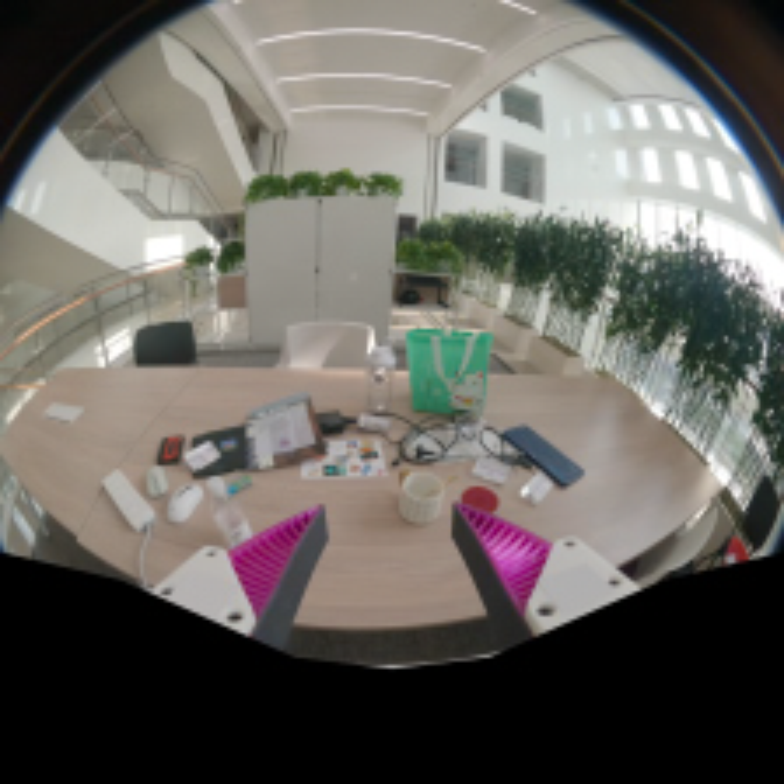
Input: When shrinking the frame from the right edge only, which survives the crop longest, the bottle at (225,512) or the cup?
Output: The bottle.
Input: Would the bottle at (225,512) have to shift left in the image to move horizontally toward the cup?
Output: No.
